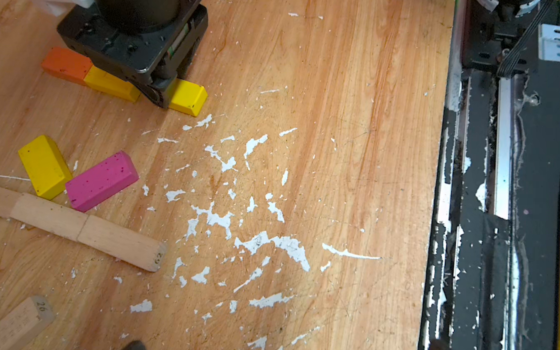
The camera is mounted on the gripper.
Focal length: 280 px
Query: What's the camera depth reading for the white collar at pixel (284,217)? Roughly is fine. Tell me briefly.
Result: This image doesn't seem to have a white collar in it.
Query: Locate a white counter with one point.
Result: I don't see any white counter in this image.
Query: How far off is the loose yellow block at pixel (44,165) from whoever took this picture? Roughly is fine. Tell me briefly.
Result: Approximately 0.28m.
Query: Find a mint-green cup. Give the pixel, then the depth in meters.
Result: I don't see any mint-green cup in this image.
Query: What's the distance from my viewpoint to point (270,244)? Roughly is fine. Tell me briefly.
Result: Depth: 0.25m.
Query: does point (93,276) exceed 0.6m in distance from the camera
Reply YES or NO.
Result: NO
